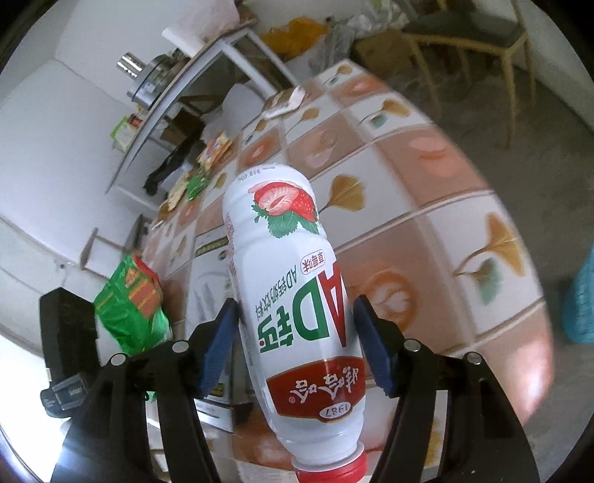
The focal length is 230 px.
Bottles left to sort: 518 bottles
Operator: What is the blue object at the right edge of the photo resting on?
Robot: The grey floor
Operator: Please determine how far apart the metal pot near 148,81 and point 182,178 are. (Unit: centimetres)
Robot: around 70.1 centimetres
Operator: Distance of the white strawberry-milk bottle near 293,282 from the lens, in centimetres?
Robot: around 9.9 centimetres
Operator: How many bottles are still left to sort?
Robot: There are 518 bottles left to sort.
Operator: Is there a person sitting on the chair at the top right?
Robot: No, it's empty.
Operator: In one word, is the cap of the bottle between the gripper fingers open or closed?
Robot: Closed
